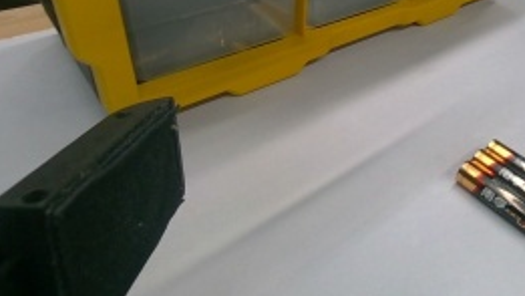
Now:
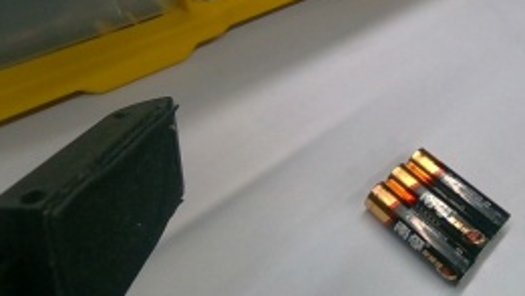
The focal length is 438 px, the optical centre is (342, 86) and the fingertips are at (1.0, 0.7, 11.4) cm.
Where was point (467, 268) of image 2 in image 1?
out of view
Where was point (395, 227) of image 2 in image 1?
[481, 192]
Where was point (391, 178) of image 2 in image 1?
[474, 159]
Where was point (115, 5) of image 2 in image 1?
[246, 30]
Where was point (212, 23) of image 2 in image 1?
[318, 46]
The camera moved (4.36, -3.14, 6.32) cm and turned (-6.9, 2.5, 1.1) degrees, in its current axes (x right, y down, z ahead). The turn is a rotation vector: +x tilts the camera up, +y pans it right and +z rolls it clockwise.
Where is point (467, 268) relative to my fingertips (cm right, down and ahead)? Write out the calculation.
Match in image 1: out of view, so can't triangulate
Estimated depth ≈ 16.8 cm
Right of the camera = (x - centre x) * depth / focal length = (467 - 342) * 16.8 / 438 = 4.8 cm
Down from the camera = (y - centre y) * depth / focal length = (268 - 86) * 16.8 / 438 = 7.0 cm
Offset = (right, down, depth) - fingertips = (4.8, 7.0, 16.8) - (1.0, 0.7, 11.4) = (3.8, 6.3, 5.4) cm
Between the fingers? no
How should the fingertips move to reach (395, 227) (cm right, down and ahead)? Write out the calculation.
Match in image 1: (481, 192)
Lens distortion: small
Corrected for the turn = (481, 192) rotated by (6.9, -2.5, -1.1) degrees = (459, 134)
Shift in y = 134 - 227 = -93 px
Pixels from centre = 134 - 86 = 48 px
Depth = (focal length * move down - pixels from centre * move ahead) / shift = (438 * (-3.14) - 48 * 6.32) / (-93) = (-1375.32 - 303.36) / (-93) = -1678.68 / (-93) = 18.1 cm
Right of the camera = (x - centre x) * depth / focal length = (395 - 342) * 18.1 / 438 = 2.2 cm
Down from the camera = (y - centre y) * depth / focal length = (227 - 86) * 18.1 / 438 = 5.8 cm
Offset = (right, down, depth) - fingertips = (2.2, 5.8, 18.1) - (1.0, 0.7, 11.4) = (1.2, 5.1, 6.7) cm
Between the fingers? no
